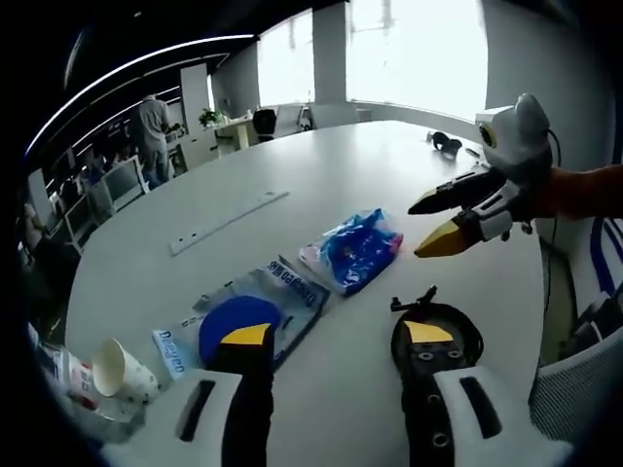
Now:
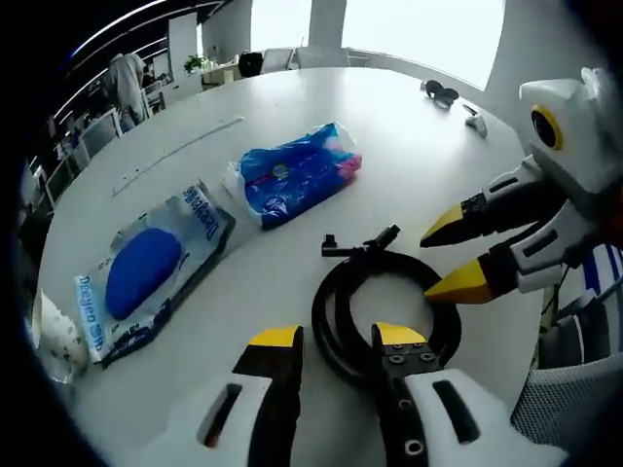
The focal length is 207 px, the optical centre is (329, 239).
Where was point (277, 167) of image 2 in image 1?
[346, 248]
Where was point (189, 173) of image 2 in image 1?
[255, 245]
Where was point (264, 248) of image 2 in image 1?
[349, 310]
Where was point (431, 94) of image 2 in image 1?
[438, 146]
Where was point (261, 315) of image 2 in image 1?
[357, 354]
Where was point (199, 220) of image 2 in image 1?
[294, 291]
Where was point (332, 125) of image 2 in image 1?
[379, 210]
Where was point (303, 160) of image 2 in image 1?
[363, 241]
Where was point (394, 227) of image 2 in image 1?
[434, 286]
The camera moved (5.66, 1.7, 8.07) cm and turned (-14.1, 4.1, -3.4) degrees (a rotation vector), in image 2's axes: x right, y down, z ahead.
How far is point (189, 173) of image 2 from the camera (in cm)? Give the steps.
Same point in image 1: (255, 245)
Lens distortion: too large to triangulate
Estimated depth ≈ 22.4 cm
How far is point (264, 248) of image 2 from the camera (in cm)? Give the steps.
Same point in image 1: (349, 310)
Lens distortion: small
With the camera's turn undone = (349, 310) rotated by (14.1, -4.1, 3.4) degrees = (331, 257)
Parallax in x = 331 − 264 = 67 px
Pixels from centre = 331 − 329 = 2 px
Depth = (focal length × move right − pixels from centre × move ahead) ÷ parallax = (207 × 5.66 − 2 × 8.07) ÷ 67 = (1171.62 − 16.14) ÷ 67 = 1155.48 ÷ 67 = 17.2 cm
